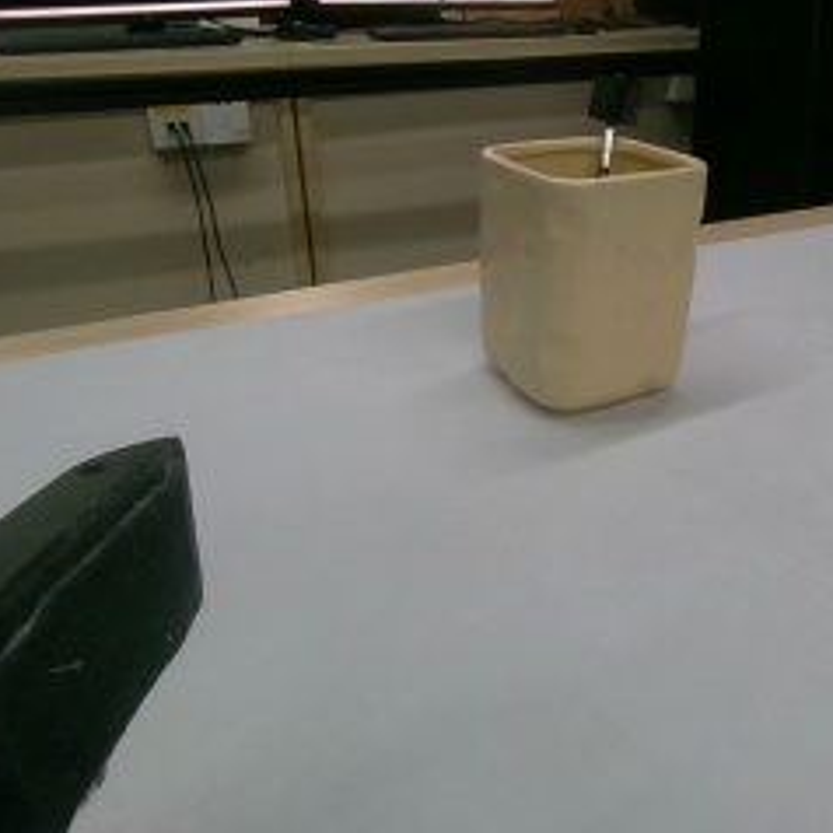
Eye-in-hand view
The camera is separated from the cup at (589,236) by 0.306 m.
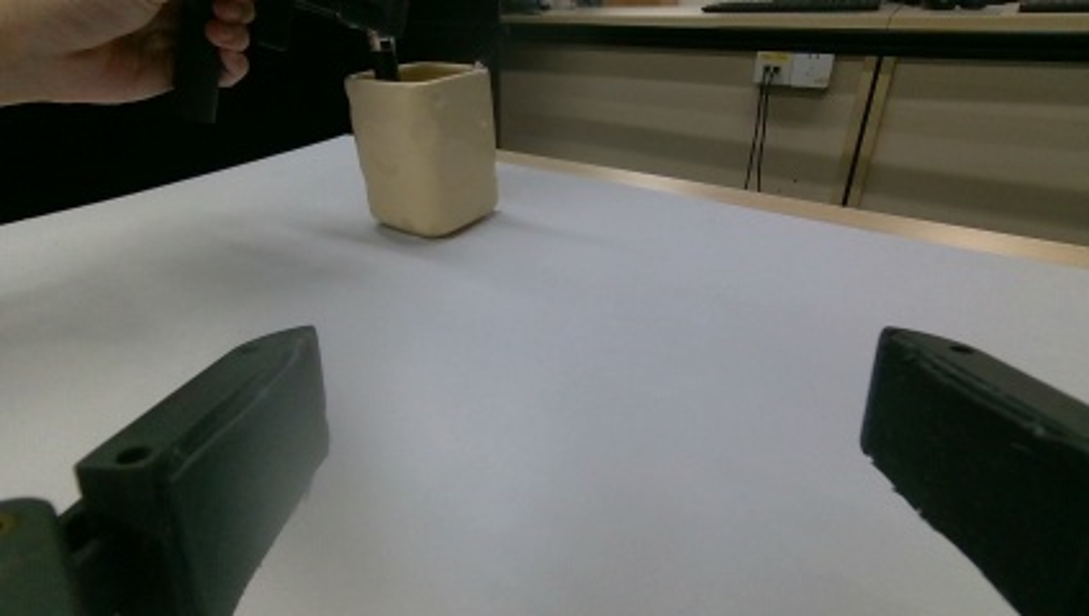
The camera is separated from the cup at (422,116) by 0.358 m.
